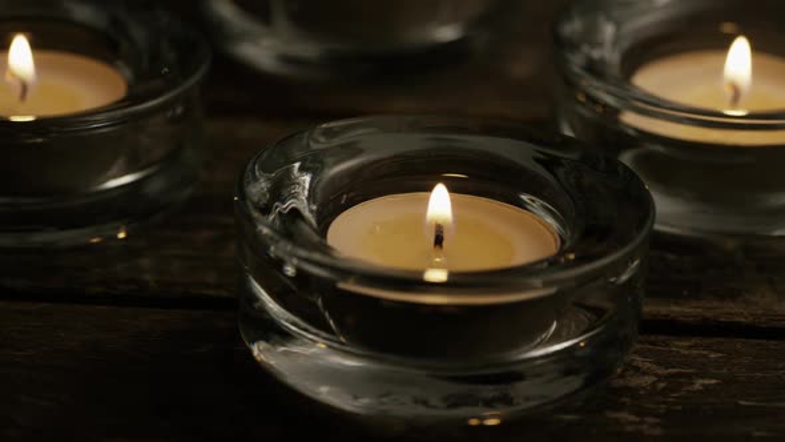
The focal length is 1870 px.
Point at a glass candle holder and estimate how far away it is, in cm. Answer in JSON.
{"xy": [459, 312], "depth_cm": 28.7}
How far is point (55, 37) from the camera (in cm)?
39.7
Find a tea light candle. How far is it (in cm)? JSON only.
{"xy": [442, 232], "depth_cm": 31.9}
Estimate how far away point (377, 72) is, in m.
0.427
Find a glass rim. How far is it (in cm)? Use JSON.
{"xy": [458, 282], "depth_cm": 28.4}
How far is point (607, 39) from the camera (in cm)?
39.4
